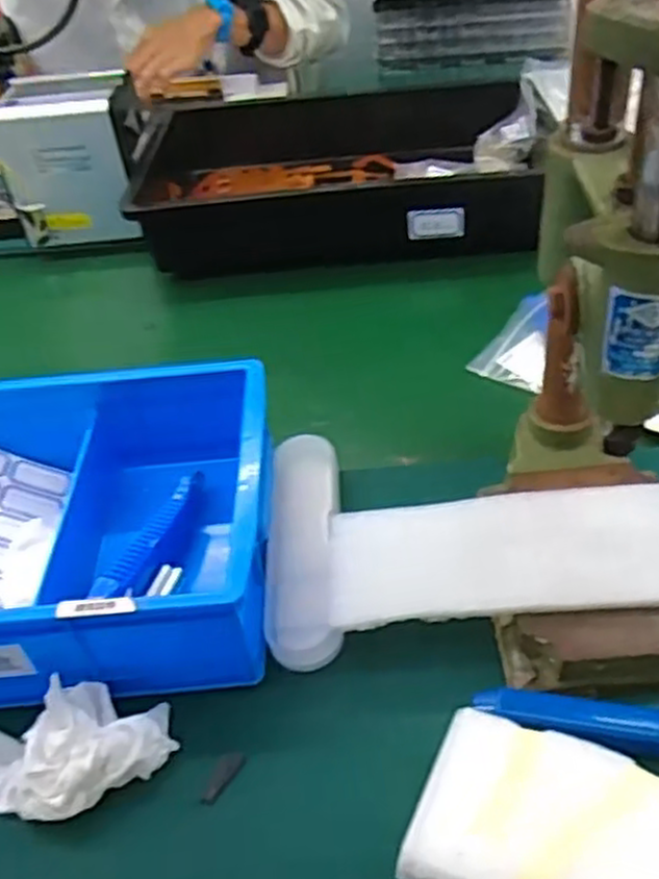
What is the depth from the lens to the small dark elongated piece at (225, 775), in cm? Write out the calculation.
Edges: (239, 752), (203, 803)
True span across the view ≈ 3.3 cm
Span in pixels = sqrt((239 - 203)^2 + (803 - 752)^2) = 62 px
Focal length ≈ 790 px
Distance from the camera = focal length * true span / span in pixels = 790 * 3.3 / 62 = 42.0 cm
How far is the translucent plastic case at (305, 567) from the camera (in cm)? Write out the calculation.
Edges: (298, 435), (305, 671)
True span across the view ≈ 15.3 cm
Span in pixels = sqrt((305 - 298)^2 + (671 - 435)^2) = 236 px
Distance from the camera = focal length * true span / span in pixels = 790 * 15.3 / 236 = 51.2 cm
